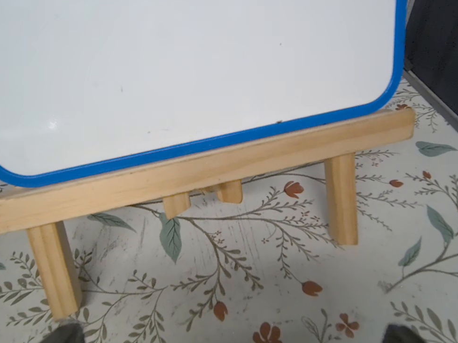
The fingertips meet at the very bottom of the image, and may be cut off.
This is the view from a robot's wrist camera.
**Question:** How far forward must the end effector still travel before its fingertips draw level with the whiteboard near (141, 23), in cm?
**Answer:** 7.8

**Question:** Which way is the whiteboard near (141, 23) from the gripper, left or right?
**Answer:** left

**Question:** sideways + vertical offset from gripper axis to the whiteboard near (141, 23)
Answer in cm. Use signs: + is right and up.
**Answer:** (-4.0, 7.7)

